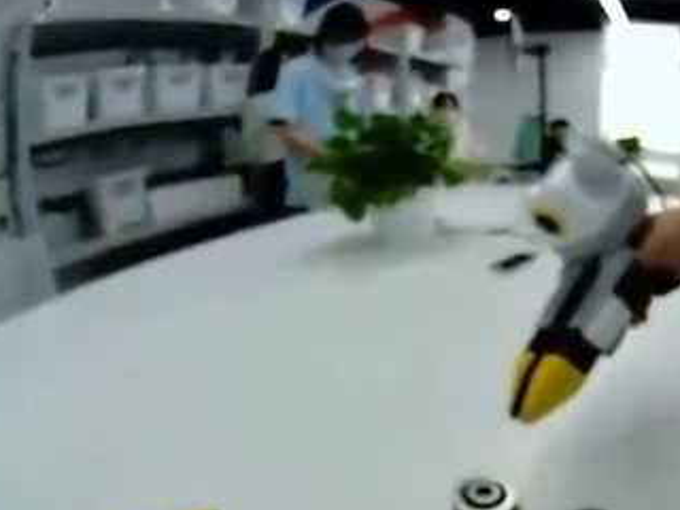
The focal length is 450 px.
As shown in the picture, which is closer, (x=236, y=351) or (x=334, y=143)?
(x=236, y=351)

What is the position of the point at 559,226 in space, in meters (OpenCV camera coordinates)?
(0.145, -0.022, 0.277)

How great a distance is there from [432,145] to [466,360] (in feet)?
1.815

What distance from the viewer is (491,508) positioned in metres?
0.230

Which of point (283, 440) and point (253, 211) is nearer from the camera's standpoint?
point (283, 440)

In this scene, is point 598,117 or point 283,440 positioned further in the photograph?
point 598,117

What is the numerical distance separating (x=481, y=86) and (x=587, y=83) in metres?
1.292

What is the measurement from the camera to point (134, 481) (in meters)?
0.316

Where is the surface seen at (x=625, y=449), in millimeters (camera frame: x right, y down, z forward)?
(212, 148, 270)

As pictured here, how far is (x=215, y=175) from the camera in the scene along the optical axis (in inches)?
109.56

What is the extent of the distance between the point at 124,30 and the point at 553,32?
471.0cm

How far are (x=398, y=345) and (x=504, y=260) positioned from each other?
35.6 cm

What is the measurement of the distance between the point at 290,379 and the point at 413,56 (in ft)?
12.225

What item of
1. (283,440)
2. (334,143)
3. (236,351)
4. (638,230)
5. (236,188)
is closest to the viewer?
(638,230)

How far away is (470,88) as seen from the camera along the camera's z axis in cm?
509.3

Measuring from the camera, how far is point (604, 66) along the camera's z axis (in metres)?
4.248

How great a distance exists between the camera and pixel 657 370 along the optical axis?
36.3 centimetres

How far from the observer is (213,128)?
9.415ft

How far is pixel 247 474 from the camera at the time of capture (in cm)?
31.8

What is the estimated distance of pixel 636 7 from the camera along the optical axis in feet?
12.677

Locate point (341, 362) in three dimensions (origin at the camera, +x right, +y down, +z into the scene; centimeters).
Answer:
(-0.1, 11.5, 48.3)

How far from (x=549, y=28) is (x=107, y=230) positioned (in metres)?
5.102

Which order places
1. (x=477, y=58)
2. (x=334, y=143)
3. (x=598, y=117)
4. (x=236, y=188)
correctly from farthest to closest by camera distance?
(x=477, y=58)
(x=598, y=117)
(x=236, y=188)
(x=334, y=143)
